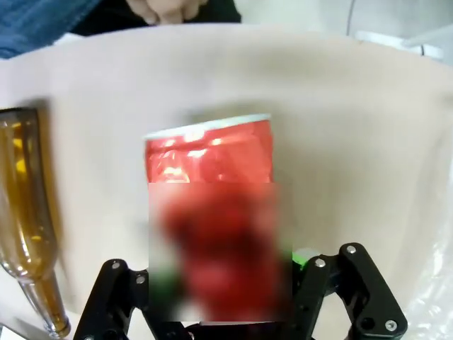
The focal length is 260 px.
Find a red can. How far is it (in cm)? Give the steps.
Location: (209, 153)
Endpoints: (159, 223), (276, 216)
Size in pixels = √((276 - 159)² + (223 - 216)²) = 117 px
Actual size ≈ 4.7 cm
Depth = focal length × actual size / size in pixels = 260 × 4.7 / 117 = 10.4 cm
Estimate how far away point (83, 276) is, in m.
0.176
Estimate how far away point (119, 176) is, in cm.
14.9
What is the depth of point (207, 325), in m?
0.089
